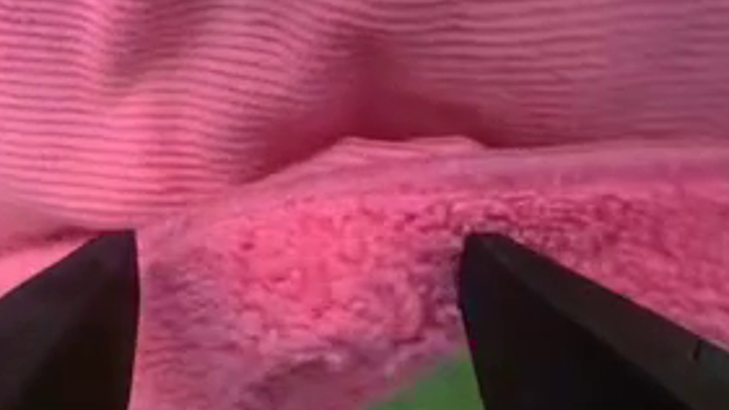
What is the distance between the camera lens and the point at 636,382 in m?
0.075

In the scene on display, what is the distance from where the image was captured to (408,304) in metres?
0.122

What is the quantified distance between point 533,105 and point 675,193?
2.2cm

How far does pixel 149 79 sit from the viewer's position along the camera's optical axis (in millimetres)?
125

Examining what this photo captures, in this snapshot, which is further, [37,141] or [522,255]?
[37,141]

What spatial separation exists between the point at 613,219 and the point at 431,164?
0.082 ft

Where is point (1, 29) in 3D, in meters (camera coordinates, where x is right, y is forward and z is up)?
(-0.058, 0.126, 0.028)

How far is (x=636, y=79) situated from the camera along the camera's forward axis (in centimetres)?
12.0

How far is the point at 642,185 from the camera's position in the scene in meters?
0.118

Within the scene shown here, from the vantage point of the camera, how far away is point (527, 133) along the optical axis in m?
0.126

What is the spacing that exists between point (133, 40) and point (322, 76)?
0.029m

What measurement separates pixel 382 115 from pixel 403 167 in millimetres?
12

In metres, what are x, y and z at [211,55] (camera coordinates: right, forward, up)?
(-0.023, 0.122, 0.022)

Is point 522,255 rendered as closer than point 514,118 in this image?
Yes

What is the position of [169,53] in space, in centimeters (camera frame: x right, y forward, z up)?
(-2.9, 12.3, 2.3)

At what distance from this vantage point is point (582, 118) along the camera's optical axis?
0.124 meters

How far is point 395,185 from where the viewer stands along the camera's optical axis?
0.118m

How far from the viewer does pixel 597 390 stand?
81 mm

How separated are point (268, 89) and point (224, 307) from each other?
32mm

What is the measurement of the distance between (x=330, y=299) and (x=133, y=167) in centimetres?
3.7

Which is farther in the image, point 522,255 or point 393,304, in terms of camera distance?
point 393,304
